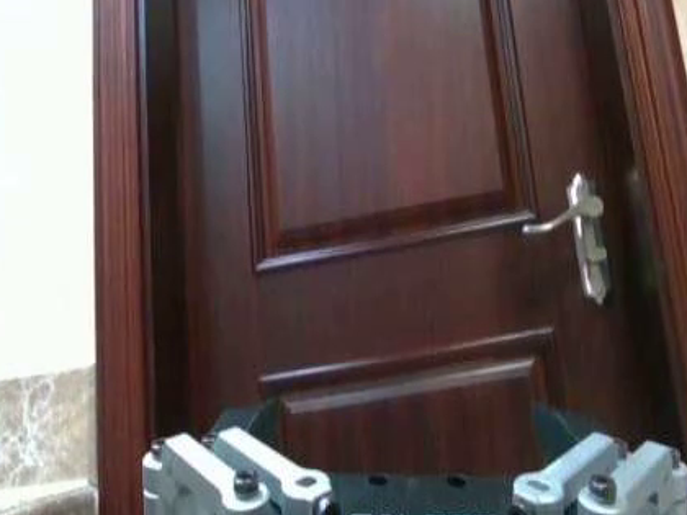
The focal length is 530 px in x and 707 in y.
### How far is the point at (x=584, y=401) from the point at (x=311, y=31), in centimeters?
Roughly 62.3 centimeters in a straight line.

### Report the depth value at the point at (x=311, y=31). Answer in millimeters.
The depth is 909 millimeters.

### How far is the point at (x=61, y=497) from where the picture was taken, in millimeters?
Around 675 millimeters.

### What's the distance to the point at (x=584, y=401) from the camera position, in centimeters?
It's about 75.4 centimeters away.

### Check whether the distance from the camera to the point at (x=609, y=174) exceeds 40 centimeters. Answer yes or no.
Yes

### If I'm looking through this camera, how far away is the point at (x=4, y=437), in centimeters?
77.1 centimeters.

